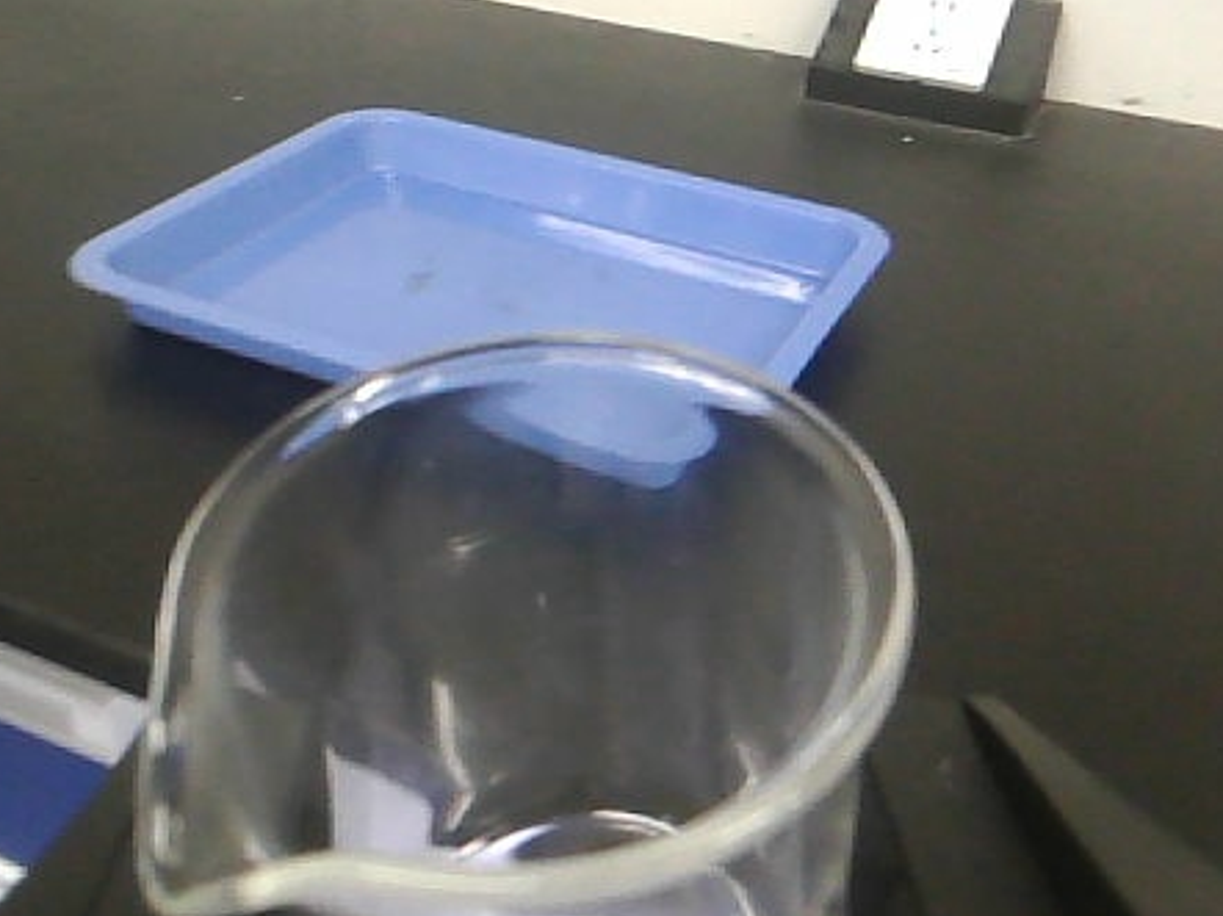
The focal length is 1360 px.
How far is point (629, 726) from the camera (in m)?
0.131
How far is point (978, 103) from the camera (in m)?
0.894
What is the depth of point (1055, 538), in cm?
53.0
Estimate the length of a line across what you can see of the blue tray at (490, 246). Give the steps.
Actual size ≈ 38.3 cm
Edges: (87, 244), (886, 249)
Size in the image = sqrt((886 - 87)^2 + (249 - 244)^2) = 799 px
